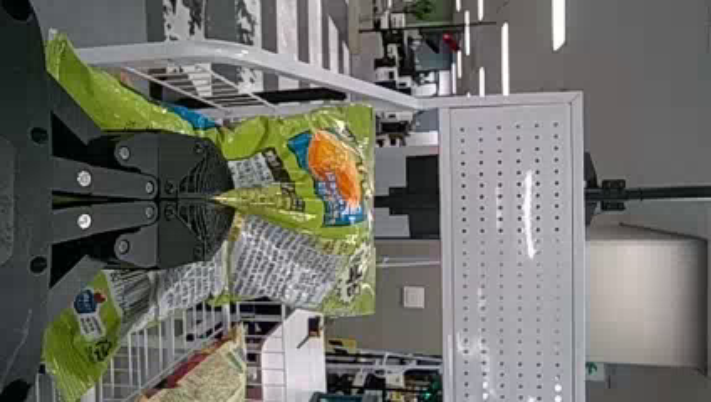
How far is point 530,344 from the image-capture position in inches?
20.60

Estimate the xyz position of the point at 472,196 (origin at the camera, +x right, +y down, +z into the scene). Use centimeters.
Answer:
(16.7, -0.4, 52.0)

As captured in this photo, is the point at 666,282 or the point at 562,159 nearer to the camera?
the point at 562,159

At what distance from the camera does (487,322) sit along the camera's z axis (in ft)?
1.741

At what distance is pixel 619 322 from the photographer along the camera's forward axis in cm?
195.7

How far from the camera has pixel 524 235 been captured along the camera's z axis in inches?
20.36

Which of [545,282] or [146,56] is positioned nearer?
[146,56]

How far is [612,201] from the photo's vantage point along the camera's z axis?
126.5 centimetres

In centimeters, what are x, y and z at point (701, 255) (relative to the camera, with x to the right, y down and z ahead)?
(181.5, 29.4, 188.7)

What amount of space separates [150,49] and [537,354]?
0.601 metres

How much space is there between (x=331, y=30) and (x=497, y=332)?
510.4 cm

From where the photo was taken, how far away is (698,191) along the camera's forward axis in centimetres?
121.3

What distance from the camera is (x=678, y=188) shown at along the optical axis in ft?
4.028

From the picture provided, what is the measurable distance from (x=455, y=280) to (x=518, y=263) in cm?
9.4

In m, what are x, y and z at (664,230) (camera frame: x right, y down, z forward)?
(1.847, 0.184, 2.147)

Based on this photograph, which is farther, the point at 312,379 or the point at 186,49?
the point at 312,379

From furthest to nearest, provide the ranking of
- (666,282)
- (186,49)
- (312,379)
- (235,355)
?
(666,282) > (312,379) > (235,355) > (186,49)

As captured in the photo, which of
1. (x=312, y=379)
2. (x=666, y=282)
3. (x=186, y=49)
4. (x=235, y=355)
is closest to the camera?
(x=186, y=49)

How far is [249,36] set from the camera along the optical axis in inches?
103.76

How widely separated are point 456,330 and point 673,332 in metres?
2.132

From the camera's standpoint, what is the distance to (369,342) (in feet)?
7.243

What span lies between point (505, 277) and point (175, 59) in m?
0.489

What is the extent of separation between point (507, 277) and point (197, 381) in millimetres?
429
